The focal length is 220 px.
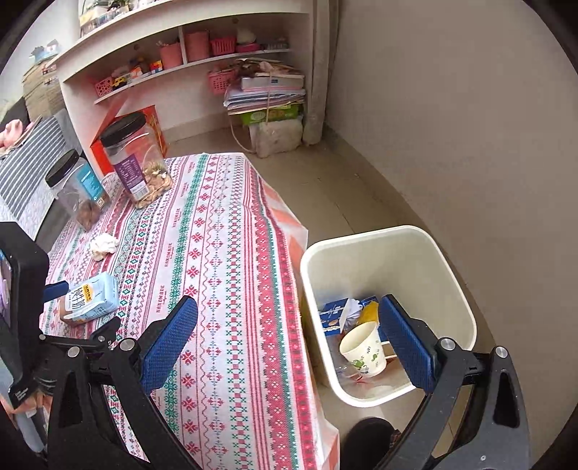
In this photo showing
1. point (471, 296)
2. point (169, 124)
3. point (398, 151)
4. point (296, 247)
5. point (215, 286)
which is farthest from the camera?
point (169, 124)

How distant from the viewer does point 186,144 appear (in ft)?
3.439

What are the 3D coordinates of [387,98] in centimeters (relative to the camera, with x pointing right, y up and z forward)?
(30.7, 43.0, 55.0)

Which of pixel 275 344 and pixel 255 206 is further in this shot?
pixel 255 206

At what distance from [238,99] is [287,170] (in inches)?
13.81

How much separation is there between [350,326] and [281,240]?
0.238 metres

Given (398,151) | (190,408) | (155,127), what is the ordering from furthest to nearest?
(155,127), (398,151), (190,408)

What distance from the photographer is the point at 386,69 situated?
19.47 inches

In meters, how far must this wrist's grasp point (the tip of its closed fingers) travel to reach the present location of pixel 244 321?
0.140

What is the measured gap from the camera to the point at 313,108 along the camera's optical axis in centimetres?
80.0

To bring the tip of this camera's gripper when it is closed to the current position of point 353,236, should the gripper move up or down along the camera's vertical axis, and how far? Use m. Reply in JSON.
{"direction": "up", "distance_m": 0.035}

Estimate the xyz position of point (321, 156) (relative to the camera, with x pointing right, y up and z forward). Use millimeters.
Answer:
(140, 351, 925)

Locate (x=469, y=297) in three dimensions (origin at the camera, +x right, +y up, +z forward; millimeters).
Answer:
(468, -159, 422)

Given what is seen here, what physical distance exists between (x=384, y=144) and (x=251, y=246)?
589mm

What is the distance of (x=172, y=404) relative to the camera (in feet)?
0.564

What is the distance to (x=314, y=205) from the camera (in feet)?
2.406

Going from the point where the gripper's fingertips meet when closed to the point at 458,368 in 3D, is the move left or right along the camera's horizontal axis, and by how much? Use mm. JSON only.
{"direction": "right", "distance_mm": 55}

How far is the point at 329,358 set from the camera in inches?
8.32

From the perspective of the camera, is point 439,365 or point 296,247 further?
point 296,247

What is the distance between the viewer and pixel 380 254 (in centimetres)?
35.6

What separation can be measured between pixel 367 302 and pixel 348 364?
166 mm

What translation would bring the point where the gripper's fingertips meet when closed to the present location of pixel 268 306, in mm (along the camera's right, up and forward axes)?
(-25, -47, 123)

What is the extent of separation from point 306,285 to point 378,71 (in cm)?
70.1

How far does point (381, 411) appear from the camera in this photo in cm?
34.4

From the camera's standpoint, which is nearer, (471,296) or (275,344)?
(275,344)

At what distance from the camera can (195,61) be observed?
2.311ft

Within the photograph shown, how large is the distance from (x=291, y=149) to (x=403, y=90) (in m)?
0.558
